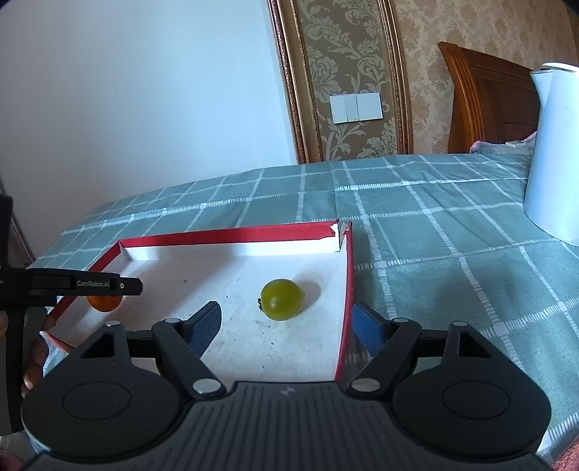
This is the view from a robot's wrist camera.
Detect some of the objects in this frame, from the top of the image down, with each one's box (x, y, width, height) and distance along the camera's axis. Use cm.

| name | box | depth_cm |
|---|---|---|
| white wall switch | [355, 92, 28, 29] | 74.4 |
| white wall switch | [343, 94, 16, 28] | 72.7 |
| white wall switch | [330, 95, 18, 29] | 73.3 |
| teal checkered tablecloth | [33, 154, 546, 305] | 27.2 |
| red and white box | [49, 220, 304, 166] | 29.8 |
| green round fruit | [258, 279, 47, 42] | 20.5 |
| orange fruit | [86, 295, 37, 17] | 22.2 |

